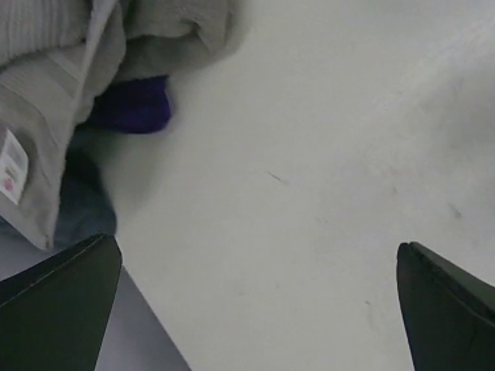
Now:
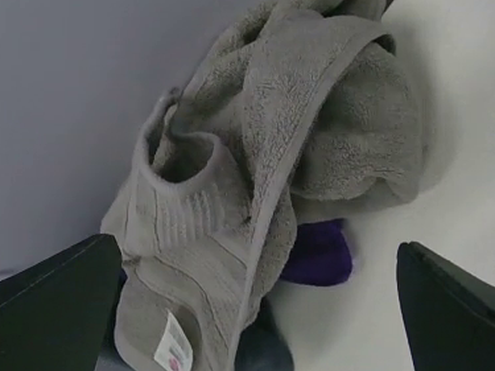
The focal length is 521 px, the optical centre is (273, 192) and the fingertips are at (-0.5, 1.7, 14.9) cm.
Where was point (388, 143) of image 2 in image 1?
out of view
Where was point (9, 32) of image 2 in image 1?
out of view
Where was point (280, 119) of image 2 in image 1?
out of view
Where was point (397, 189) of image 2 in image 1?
[206, 38]
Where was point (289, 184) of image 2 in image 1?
[122, 8]
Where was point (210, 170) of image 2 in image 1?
out of view
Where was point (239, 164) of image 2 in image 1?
out of view
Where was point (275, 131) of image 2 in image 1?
out of view
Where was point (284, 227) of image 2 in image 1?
[115, 41]
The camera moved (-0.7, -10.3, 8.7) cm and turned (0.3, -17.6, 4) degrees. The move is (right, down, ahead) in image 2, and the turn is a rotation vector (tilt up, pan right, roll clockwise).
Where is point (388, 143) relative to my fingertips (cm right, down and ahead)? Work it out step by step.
Match in image 1: out of view, so can't triangulate
Depth by eye ≈ 25.3 cm
Right of the camera = (x - centre x) × depth / focal length = (388 - 273) × 25.3 / 521 = 5.6 cm
Down from the camera = (y - centre y) × depth / focal length = (143 - 192) × 25.3 / 521 = -2.4 cm
From the fingertips = (right, down, depth) - fingertips = (5.6, -2.4, 25.3) - (-0.5, 1.7, 14.9) = (6.1, -4.1, 10.4) cm
Would closing now pinch that exact spot? no
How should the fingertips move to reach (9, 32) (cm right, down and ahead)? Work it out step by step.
Match in image 1: out of view, so can't triangulate
Depth by eye ≈ 19.6 cm
Right of the camera = (x - centre x) × depth / focal length = (9 - 273) × 19.6 / 521 = -9.9 cm
Down from the camera = (y - centre y) × depth / focal length = (32 - 192) × 19.6 / 521 = -6.0 cm
From the fingertips = (right, down, depth) - fingertips = (-9.9, -6.0, 19.6) - (-0.5, 1.7, 14.9) = (-9.4, -7.7, 4.7) cm
Would closing now pinch that exact spot? no
